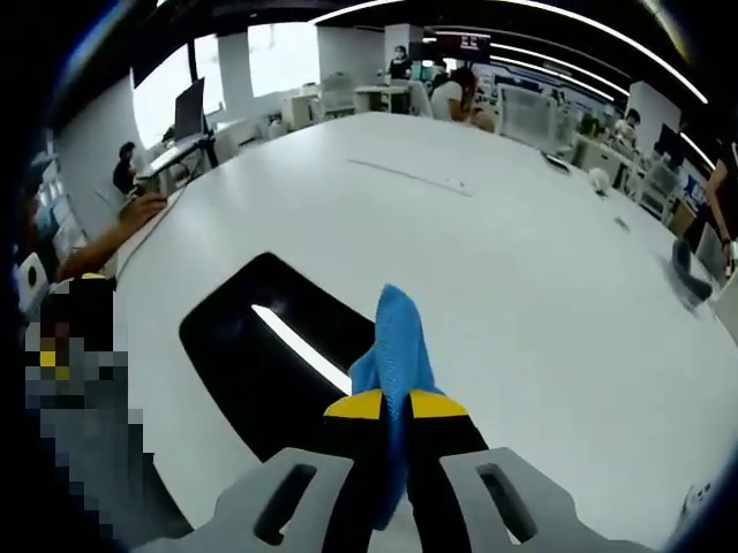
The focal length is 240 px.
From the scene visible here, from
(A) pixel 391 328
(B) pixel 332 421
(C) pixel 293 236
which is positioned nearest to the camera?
(B) pixel 332 421

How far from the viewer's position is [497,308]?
0.768 ft

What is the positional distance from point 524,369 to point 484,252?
155 millimetres

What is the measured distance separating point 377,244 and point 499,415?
23.1 cm

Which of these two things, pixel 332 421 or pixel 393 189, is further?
pixel 393 189

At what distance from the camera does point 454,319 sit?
0.226 meters

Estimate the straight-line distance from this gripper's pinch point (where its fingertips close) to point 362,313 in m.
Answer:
0.111

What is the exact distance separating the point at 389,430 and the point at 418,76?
417.2 cm

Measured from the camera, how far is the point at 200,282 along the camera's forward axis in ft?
0.862

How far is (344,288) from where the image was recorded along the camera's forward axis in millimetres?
254

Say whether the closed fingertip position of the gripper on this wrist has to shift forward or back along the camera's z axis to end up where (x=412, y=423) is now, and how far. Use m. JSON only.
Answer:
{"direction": "back", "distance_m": 0.049}

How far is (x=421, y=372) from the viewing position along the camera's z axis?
11.7cm

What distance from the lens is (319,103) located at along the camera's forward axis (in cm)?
282.1

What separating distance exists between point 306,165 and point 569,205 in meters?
0.602

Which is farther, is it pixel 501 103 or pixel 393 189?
pixel 501 103

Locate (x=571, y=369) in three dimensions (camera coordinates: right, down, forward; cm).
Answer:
(18.8, 8.7, 18.0)

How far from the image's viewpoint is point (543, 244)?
30.4 centimetres

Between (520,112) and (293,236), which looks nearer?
(293,236)

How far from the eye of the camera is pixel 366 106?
303.2 cm

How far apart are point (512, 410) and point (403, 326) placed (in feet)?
0.443

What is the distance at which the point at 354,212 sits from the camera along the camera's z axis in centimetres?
34.9

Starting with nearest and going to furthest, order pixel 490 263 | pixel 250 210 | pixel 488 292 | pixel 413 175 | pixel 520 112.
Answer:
pixel 488 292
pixel 490 263
pixel 250 210
pixel 413 175
pixel 520 112

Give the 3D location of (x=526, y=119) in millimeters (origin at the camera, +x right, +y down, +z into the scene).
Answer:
(937, -1076, 1131)

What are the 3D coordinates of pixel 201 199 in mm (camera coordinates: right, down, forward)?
(-440, -199, 441)

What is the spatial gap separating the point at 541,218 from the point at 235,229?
1.699 feet

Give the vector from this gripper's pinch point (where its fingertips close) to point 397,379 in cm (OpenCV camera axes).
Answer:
(-0.5, -1.1, -2.2)

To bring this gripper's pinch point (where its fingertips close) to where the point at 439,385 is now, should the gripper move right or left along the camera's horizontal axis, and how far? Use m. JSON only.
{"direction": "right", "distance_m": 0.035}
